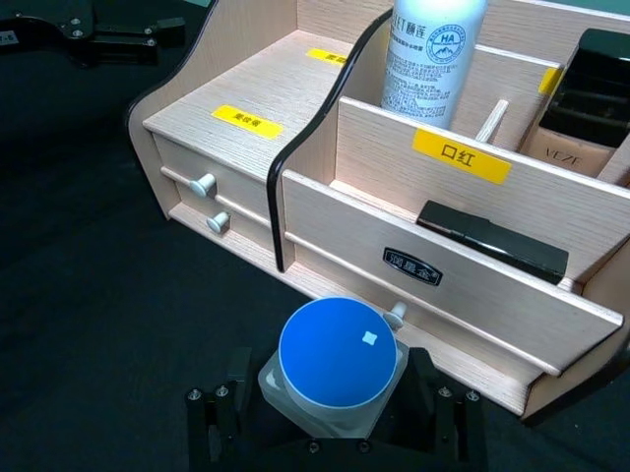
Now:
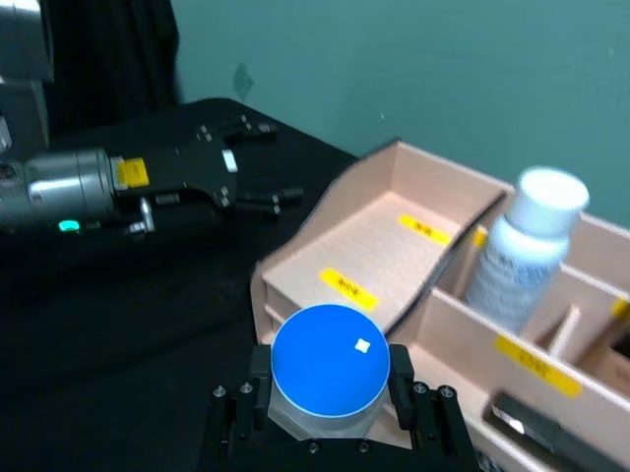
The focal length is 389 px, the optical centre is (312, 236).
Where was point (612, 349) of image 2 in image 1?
[541, 127]
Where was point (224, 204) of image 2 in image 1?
[77, 35]
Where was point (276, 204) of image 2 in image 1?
[149, 35]
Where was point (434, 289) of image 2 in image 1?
[343, 98]
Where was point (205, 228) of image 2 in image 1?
[97, 114]
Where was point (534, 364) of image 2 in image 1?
[457, 153]
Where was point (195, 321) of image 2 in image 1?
[91, 206]
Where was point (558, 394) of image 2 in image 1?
[486, 185]
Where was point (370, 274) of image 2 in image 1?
[274, 106]
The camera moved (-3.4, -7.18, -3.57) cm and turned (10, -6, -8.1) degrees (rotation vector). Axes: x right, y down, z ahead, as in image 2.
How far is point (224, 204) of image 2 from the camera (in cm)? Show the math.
Match in image 1: (77, 35)
Lens distortion: small
Without the rotation = (77, 35) rotated by (-10, 6, 8.1) degrees = (166, 98)
Parallax in y = 98 - 204 = -106 px
Pixels from centre = 98 - 236 = -138 px
Depth = (focal length * move down - pixels from centre * move ahead) / parallax = (389 * (-7.18) - (-138) * (-3.57)) / (-106) = (-2793.02 - 492.66) / (-106) = -3285.68 / (-106) = 31.0 cm
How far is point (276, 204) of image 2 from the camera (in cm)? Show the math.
Match in image 1: (149, 35)
Lens distortion: small
Without the rotation = (149, 35) rotated by (-10, 6, 8.1) degrees = (227, 104)
Parallax in y = 104 - 204 = -100 px
Pixels from centre = 104 - 236 = -132 px
Depth = (focal length * move down - pixels from centre * move ahead) / parallax = (389 * (-7.18) - (-132) * (-3.57)) / (-100) = (-2793.02 - 471.24) / (-100) = -3264.26 / (-100) = 32.6 cm
